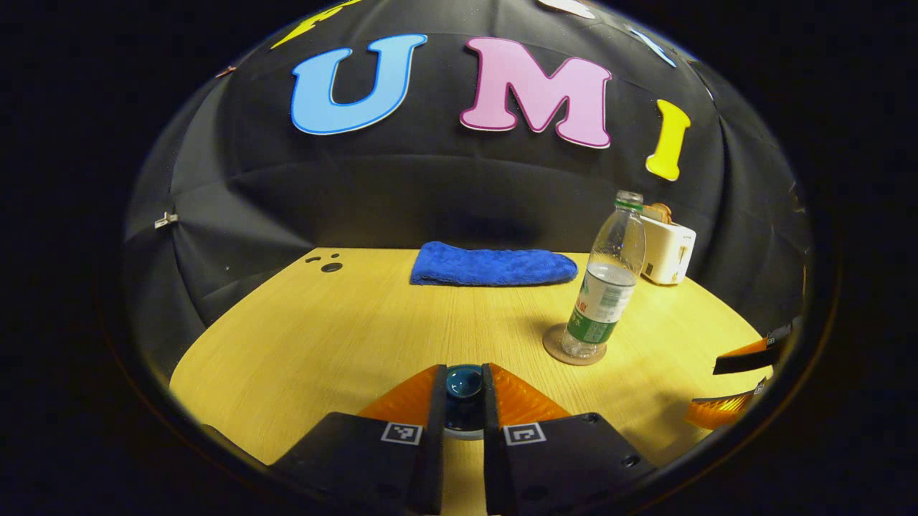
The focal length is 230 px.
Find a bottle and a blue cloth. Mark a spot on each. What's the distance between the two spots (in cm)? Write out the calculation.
Bottle: pixel (617, 256), depth ≈ 18.9 cm
Blue cloth: pixel (447, 266), depth ≈ 48.5 cm
Difference in the image plane ≈ 18.3 cm
Depth difference = 48.5 − 18.9 = 29.6 cm
Straight-line distance = √(difference in the image plane² + depth difference²) = √(18.3² + 29.6²) = 34.8 cm
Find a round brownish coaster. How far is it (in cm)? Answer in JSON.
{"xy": [553, 335], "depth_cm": 29.7}
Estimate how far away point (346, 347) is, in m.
0.26
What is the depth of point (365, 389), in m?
0.20
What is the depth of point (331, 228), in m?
0.54
